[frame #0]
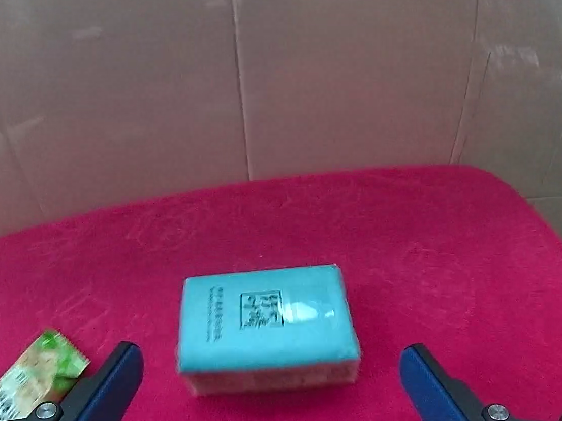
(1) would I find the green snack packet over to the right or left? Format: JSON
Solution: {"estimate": "left"}
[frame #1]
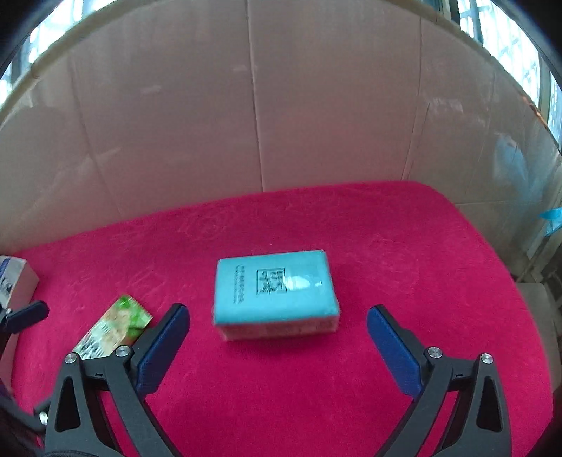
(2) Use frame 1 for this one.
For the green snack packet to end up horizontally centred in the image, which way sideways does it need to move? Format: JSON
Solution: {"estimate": "right"}
